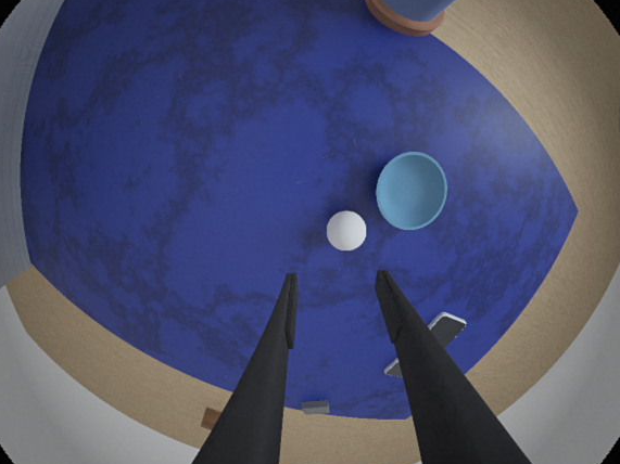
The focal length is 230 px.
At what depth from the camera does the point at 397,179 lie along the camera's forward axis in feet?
0.742

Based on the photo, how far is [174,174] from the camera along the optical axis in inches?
8.87

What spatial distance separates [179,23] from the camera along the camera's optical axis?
0.158 meters

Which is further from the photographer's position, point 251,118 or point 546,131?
point 546,131

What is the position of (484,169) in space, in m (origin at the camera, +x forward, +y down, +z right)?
(0.222, -0.078, 0.216)

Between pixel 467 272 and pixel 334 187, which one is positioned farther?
pixel 467 272

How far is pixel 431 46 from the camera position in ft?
0.566

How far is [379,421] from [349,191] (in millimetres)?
2440

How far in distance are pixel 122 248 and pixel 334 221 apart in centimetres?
30.3

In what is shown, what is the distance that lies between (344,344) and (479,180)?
0.294 m

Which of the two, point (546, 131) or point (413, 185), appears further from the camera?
point (546, 131)

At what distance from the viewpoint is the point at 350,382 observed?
35.6 cm

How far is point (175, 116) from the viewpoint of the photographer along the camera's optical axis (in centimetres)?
20.2

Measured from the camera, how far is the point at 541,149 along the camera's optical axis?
204mm

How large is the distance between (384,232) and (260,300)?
17.7cm

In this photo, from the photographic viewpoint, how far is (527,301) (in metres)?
0.306

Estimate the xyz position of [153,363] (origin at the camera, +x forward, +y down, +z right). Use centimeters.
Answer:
(134.0, 105.3, -125.4)

